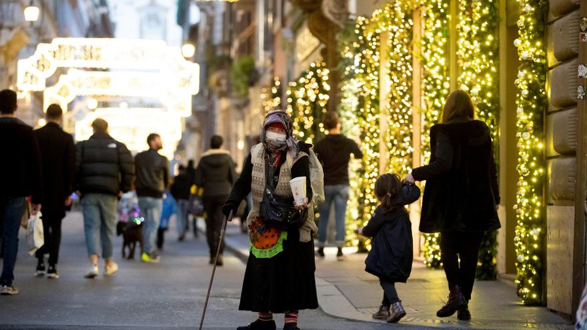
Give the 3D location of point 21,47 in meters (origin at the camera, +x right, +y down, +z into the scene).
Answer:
(-9.04, -3.90, 38.69)

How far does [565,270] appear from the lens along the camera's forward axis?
880 cm

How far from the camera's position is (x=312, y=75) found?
21594 mm

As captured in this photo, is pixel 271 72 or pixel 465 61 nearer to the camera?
pixel 465 61

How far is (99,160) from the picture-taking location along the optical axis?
13.3 meters

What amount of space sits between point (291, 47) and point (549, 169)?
71.0ft

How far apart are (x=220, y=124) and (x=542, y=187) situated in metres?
50.9

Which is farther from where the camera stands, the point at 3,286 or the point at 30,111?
the point at 30,111

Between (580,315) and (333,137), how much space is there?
995 cm

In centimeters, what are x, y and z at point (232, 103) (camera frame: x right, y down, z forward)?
(-244, -246, 4656)

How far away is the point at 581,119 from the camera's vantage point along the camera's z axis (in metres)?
8.36

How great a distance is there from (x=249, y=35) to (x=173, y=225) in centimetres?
932

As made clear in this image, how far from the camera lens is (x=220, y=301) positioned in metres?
11.0

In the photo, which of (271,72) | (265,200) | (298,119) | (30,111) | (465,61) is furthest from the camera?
(30,111)

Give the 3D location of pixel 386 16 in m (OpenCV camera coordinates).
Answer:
(1.26, -2.02, 15.78)

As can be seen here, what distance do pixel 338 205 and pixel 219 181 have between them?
1.83m

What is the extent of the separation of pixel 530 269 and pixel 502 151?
2.53 meters

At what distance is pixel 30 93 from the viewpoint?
4128 cm

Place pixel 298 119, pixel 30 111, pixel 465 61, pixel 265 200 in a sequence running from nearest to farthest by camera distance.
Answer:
pixel 265 200
pixel 465 61
pixel 298 119
pixel 30 111

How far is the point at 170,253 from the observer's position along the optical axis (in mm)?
19703

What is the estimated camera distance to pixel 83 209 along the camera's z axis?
13.3 m

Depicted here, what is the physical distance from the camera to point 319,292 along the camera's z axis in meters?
11.0

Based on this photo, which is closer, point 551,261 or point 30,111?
point 551,261
